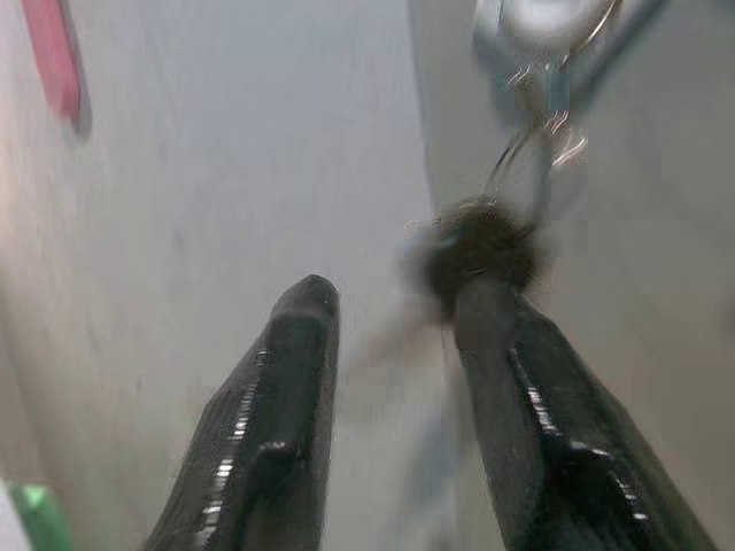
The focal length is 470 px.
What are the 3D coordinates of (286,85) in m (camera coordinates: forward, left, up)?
(0.212, 0.035, 0.083)

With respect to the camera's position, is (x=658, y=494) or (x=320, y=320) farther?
(x=320, y=320)

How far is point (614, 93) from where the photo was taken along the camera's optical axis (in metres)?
0.109

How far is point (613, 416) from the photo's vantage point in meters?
0.065

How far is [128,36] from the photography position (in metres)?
0.345

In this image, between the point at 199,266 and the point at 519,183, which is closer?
the point at 519,183

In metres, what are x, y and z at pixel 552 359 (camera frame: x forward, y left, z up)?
(0.071, -0.029, -0.014)

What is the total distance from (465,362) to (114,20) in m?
0.395

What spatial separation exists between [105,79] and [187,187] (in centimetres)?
17.1

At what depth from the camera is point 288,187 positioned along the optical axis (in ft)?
0.747

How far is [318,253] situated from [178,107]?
0.167 meters

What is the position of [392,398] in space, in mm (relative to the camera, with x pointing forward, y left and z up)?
(197, -12, -55)

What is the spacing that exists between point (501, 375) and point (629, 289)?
61 mm

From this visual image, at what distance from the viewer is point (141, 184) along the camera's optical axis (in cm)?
39.2

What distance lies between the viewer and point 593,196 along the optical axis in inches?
4.60

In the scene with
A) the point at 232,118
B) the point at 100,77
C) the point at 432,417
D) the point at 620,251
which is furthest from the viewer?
the point at 100,77

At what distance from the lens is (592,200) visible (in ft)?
0.385

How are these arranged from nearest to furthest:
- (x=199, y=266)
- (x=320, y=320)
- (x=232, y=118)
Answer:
(x=320, y=320) → (x=232, y=118) → (x=199, y=266)

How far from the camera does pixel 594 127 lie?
0.114 m

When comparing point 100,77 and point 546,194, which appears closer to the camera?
point 546,194

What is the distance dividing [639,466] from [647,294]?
0.064 m

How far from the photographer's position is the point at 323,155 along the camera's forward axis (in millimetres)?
203

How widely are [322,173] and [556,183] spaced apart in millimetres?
110
